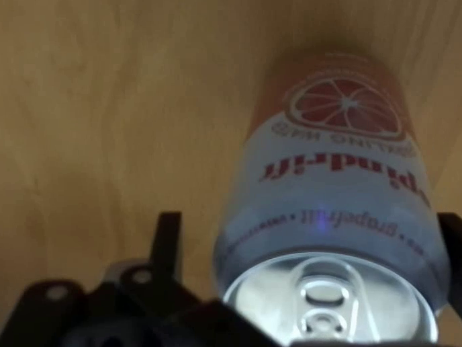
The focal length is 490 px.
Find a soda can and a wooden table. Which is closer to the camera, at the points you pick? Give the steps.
Soda can: at (327, 204), depth ≈ 12.8 cm
Wooden table: at (99, 102), depth ≈ 24.4 cm
Compare the depths: 12.8 < 24.4
Closer to the camera: soda can
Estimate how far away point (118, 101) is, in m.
0.243
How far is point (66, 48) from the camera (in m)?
0.230
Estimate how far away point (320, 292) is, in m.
0.132
